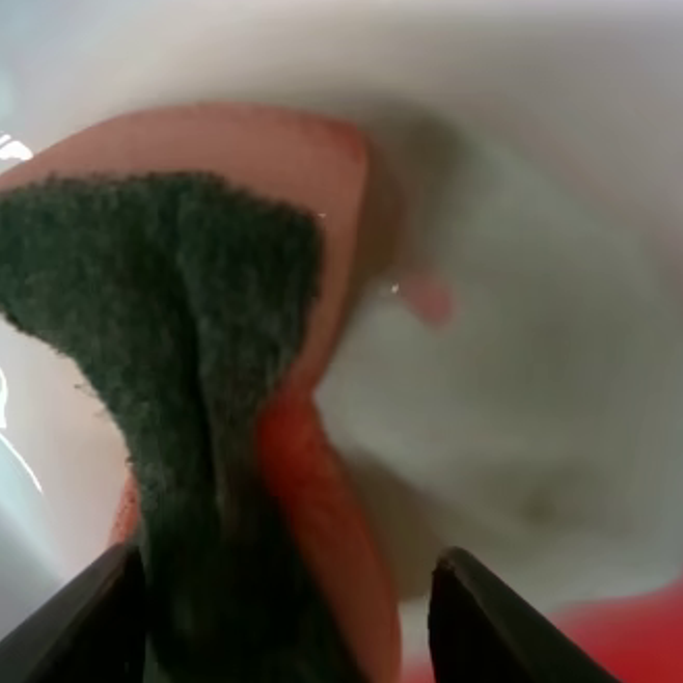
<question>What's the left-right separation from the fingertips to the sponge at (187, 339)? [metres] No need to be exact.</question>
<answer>I'd say 0.01 metres left.</answer>
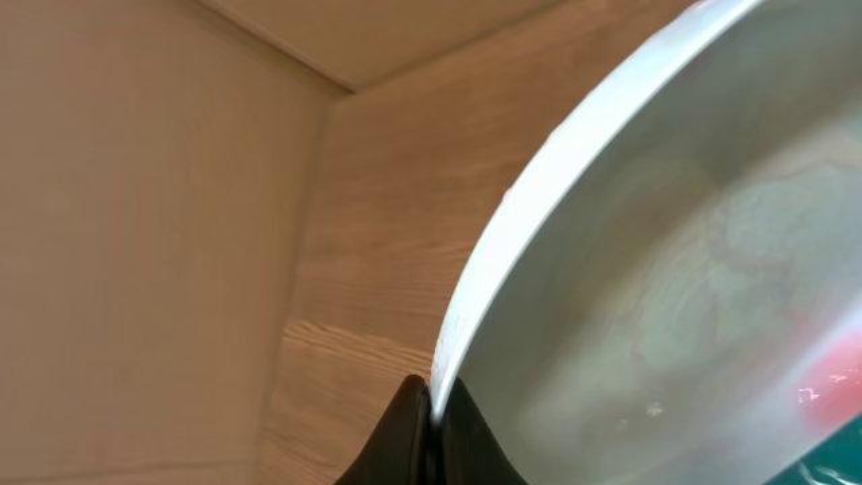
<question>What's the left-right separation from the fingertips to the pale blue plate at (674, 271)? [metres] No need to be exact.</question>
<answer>I'd say 0.07 metres right.</answer>
